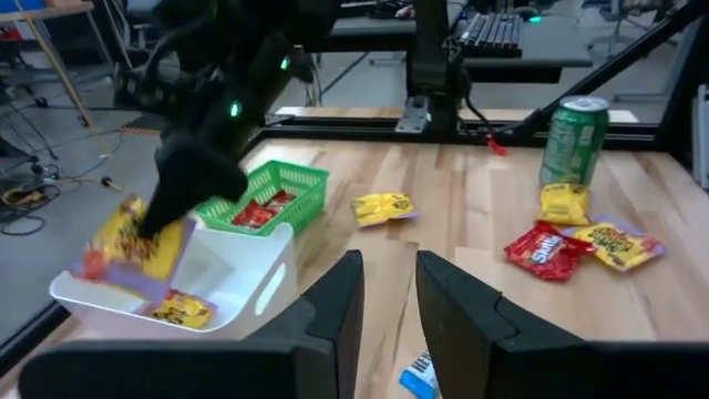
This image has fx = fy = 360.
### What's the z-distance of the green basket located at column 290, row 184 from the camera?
54.2 cm

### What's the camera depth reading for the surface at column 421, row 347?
32.7 cm

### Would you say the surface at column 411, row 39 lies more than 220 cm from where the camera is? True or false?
false

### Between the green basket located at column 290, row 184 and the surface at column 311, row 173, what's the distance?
4.7 cm

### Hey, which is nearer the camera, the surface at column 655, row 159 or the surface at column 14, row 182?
the surface at column 655, row 159

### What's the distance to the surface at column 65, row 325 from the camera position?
38.6 cm

